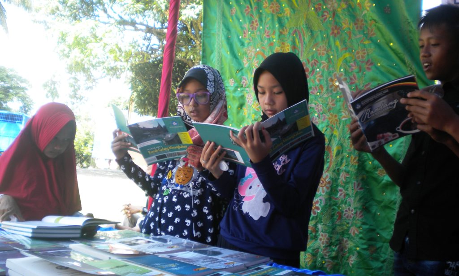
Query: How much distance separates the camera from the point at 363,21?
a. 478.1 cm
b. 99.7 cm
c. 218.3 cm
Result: c
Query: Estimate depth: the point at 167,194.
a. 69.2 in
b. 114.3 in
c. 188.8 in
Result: a
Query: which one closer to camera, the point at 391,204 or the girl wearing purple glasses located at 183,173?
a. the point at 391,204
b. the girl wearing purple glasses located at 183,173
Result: b
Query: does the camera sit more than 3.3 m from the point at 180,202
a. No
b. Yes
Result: a
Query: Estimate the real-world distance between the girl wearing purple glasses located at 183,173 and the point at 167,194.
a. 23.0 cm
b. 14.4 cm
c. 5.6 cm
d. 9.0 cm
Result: d
